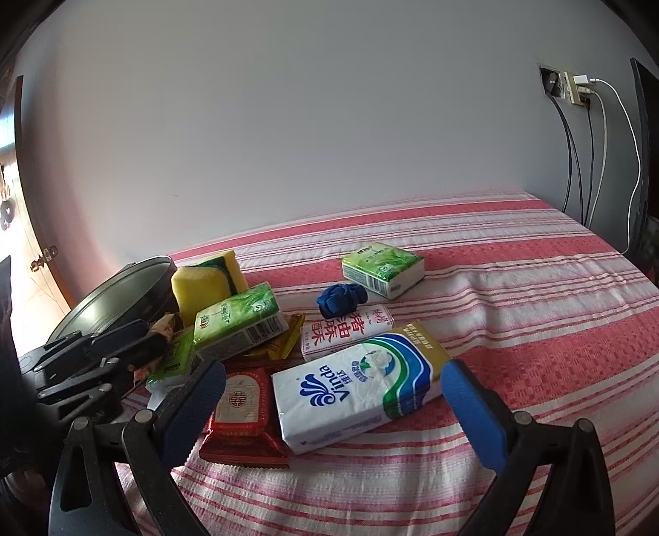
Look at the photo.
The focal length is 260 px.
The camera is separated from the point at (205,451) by 104 mm.
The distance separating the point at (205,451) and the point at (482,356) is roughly 173 mm.
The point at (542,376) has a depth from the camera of 112 mm.
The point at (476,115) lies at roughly 344 mm from the camera.
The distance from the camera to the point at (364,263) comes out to 230 mm.
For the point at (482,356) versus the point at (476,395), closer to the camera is the point at (476,395).
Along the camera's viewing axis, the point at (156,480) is 37 mm out.
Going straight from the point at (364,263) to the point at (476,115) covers 358 mm.
